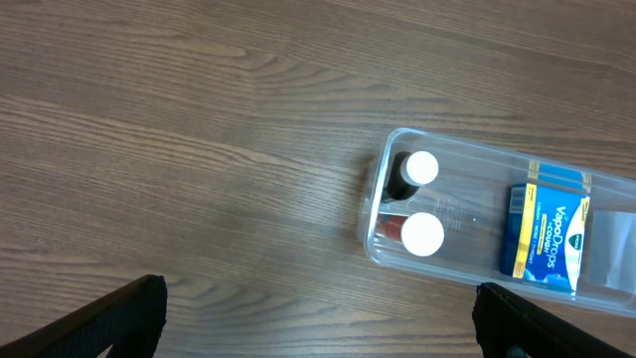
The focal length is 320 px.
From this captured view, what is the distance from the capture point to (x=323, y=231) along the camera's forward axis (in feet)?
1.271

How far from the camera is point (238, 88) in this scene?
39.5 centimetres

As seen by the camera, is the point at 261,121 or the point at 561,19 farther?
the point at 561,19

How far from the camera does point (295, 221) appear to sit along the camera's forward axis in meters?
0.386

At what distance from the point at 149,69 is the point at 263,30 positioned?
147 millimetres

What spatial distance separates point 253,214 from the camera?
1.253 feet

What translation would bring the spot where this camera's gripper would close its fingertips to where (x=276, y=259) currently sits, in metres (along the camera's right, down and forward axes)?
(-0.049, 0.059, 0.284)

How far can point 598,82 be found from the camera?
442mm

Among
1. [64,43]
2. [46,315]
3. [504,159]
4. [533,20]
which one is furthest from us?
[533,20]

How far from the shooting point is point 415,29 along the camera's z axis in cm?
42.5

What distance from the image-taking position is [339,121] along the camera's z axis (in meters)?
0.403

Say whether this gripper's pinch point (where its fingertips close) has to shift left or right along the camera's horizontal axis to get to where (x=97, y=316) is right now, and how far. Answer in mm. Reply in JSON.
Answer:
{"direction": "left", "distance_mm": 46}

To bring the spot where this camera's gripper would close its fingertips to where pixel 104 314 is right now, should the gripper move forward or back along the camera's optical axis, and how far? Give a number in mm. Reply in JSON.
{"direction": "back", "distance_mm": 26}

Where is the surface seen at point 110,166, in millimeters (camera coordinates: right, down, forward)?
(-242, -16, 372)

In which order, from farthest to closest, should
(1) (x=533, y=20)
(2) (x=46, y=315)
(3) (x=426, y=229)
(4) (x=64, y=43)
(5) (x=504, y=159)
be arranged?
(1) (x=533, y=20) → (4) (x=64, y=43) → (2) (x=46, y=315) → (5) (x=504, y=159) → (3) (x=426, y=229)

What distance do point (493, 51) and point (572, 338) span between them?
18.17 inches

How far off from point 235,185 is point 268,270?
0.354ft

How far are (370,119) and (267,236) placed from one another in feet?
0.625

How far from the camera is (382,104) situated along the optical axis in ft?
1.345

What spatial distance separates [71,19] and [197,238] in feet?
1.002

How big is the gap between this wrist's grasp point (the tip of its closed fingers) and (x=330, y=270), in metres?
0.298

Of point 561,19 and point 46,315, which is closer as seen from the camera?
point 46,315

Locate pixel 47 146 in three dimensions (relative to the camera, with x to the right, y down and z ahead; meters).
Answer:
(-0.314, -0.038, 0.368)

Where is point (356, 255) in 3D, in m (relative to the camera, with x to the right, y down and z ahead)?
(0.044, 0.090, 0.388)

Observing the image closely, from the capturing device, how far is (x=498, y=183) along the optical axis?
16.30 inches

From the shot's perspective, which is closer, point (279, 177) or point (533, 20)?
point (279, 177)

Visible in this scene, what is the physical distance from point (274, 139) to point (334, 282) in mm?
186
